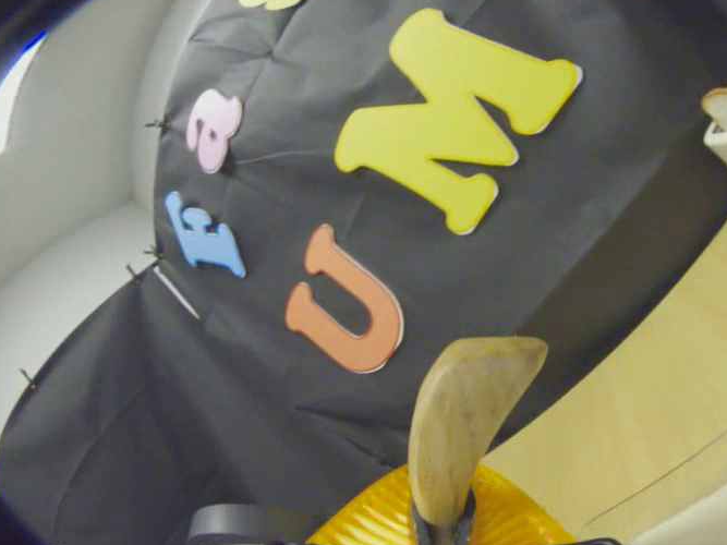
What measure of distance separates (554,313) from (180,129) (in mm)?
1078

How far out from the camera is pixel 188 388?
0.972 m

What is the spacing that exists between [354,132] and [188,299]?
84.1 cm

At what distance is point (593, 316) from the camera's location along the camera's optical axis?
1.731 feet

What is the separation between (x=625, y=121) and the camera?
0.376 metres

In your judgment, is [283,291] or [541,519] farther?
[283,291]

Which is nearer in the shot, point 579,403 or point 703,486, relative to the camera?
point 703,486

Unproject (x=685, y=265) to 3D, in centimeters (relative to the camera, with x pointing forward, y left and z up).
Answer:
(42.2, -52.2, 4.2)

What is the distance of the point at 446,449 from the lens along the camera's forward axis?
0.086 metres

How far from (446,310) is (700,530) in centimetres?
57.8

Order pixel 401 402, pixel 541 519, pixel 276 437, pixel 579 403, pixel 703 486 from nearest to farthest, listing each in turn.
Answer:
1. pixel 541 519
2. pixel 703 486
3. pixel 579 403
4. pixel 401 402
5. pixel 276 437

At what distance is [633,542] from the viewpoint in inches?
7.29

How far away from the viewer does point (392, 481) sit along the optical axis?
10.7cm

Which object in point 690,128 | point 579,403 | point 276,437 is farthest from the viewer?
point 276,437

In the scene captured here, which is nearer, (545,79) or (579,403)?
(545,79)

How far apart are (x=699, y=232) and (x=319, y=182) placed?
0.693 meters

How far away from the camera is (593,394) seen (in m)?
0.497

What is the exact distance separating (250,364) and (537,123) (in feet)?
3.237

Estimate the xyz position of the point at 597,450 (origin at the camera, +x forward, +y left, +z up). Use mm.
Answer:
(378, -334, -287)

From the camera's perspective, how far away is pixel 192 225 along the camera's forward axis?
3.190 feet

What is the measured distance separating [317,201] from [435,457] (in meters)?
0.675

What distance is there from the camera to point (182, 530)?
0.786 meters

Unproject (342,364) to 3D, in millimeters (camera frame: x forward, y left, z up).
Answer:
(869, 56, -255)
